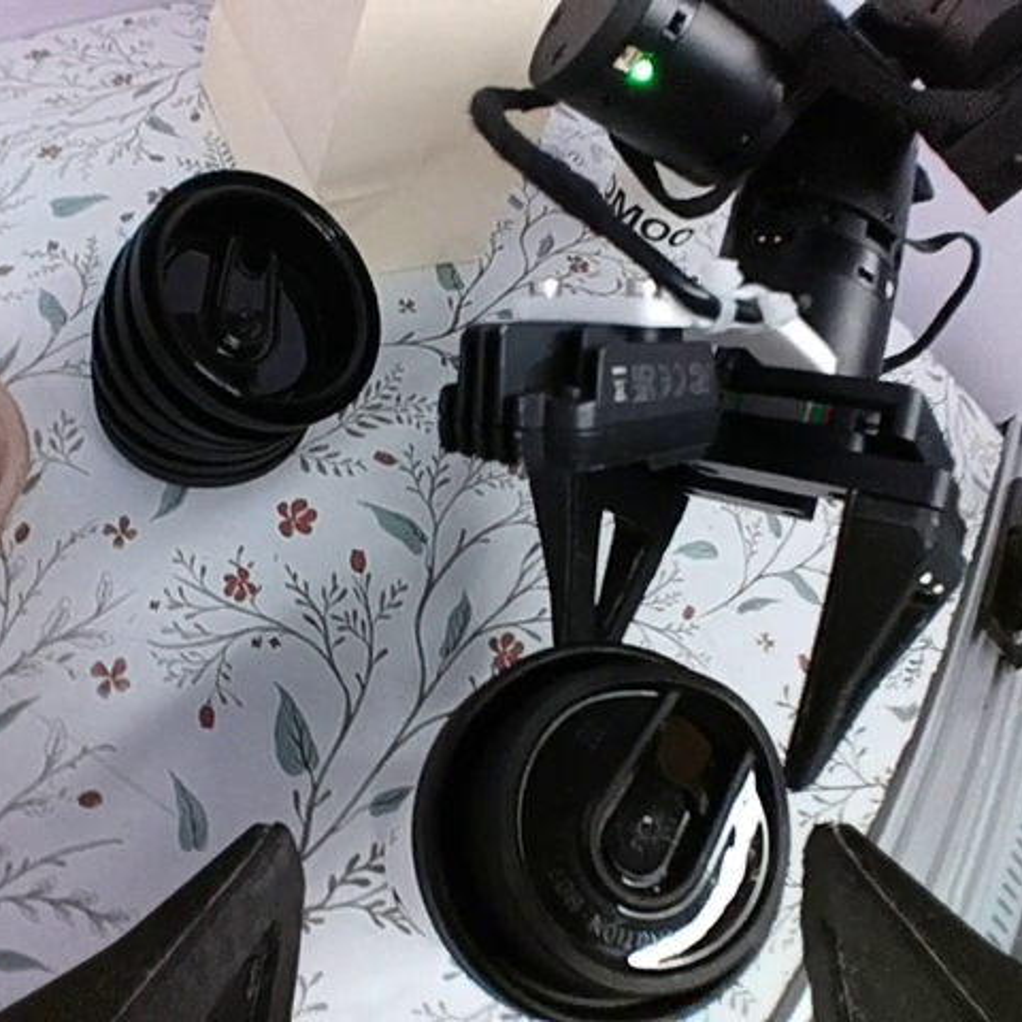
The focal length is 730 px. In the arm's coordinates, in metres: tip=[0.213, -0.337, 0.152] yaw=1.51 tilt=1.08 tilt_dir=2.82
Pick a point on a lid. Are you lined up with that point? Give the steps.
Lid: at (603, 833)
Spot straight below the gripper: (463, 878)
Gap right in the image ≈ 0.025 m
Gap up in the image ≈ 0.010 m
Image right, in the arm's axes = (cos(yaw), sin(yaw)) = (cos(1.51), sin(1.51)) = (0.061, 0.998)
Image up, in the arm's axes = (-sin(yaw), cos(yaw)) = (-0.998, 0.061)
Move = gap right × image right + gap up × image up = 0.025 × (0.061, 0.998) + 0.010 × (-0.998, 0.061) = (-0.008, 0.026) m
Goal = tip + move = (0.213, -0.337) + (-0.008, 0.026) = (0.205, -0.311) m
Length of the move = √((-0.008)² + 0.026²) = 0.027 m
Lined up (within 0.02 m)? 0.027 ≥ 0.02, so no
